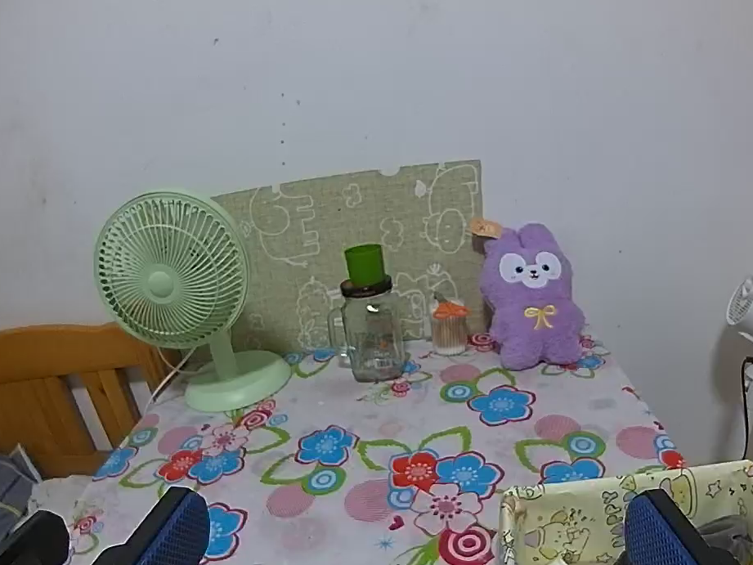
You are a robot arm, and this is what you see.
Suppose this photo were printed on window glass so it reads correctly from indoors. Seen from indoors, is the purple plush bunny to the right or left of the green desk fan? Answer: right
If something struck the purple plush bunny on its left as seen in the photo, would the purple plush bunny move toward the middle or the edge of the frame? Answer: the edge
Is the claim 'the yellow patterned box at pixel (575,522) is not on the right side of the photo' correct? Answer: no
